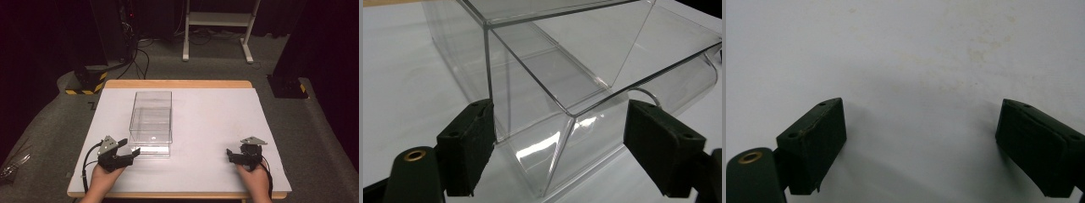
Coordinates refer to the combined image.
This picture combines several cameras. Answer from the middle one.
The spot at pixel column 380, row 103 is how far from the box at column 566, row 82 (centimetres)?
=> My estimate is 19.6 cm.
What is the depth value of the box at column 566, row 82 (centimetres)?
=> 24.6 cm from the camera.
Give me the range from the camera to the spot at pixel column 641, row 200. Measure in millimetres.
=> Estimated at 161 mm.
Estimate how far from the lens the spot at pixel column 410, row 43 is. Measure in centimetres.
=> I'd estimate 26.1 cm.
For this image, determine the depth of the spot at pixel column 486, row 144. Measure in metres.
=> Close to 0.089 m.
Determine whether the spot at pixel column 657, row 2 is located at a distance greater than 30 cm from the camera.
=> yep
